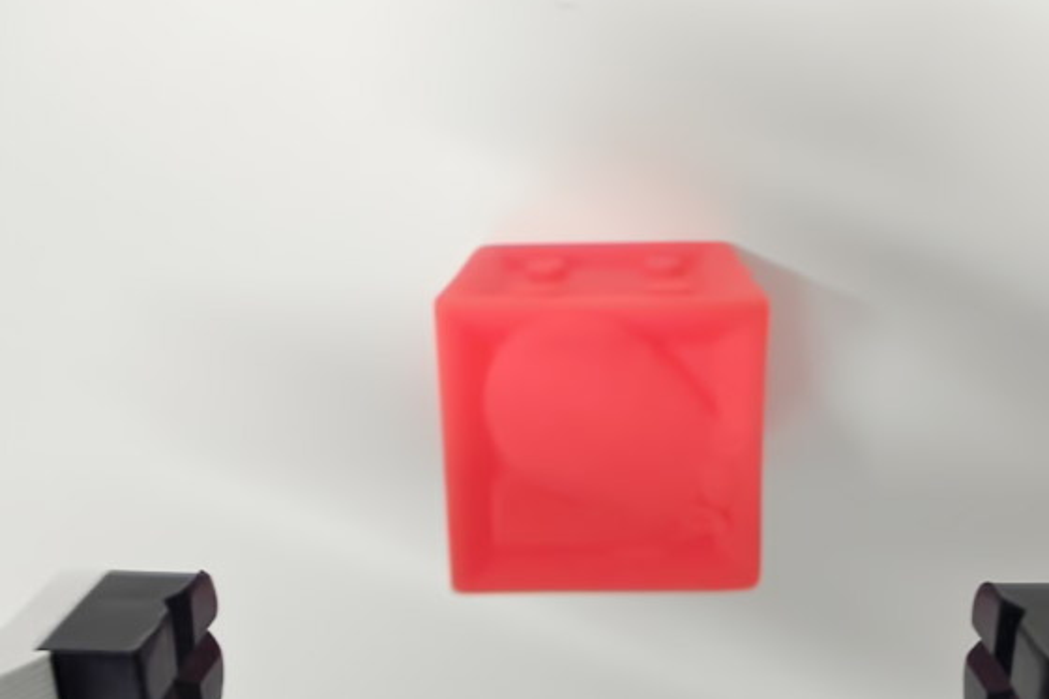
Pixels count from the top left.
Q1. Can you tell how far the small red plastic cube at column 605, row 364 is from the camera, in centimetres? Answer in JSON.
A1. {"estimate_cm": 15.4}

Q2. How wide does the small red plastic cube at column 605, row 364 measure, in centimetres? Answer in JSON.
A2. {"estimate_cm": 5.3}

